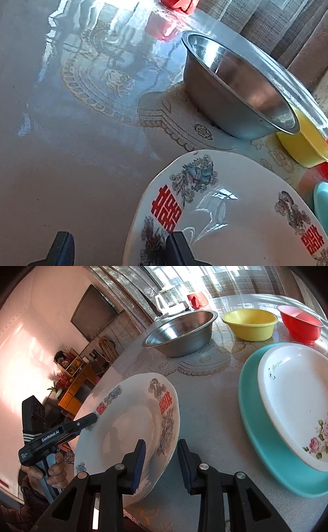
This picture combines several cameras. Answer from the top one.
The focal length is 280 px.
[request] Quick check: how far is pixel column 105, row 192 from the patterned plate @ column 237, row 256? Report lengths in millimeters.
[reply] Around 103 millimeters.
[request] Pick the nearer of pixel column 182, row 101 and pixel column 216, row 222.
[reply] Should be pixel column 216, row 222.
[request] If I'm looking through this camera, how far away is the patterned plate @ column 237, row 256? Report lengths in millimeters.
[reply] Close to 176 millimeters.
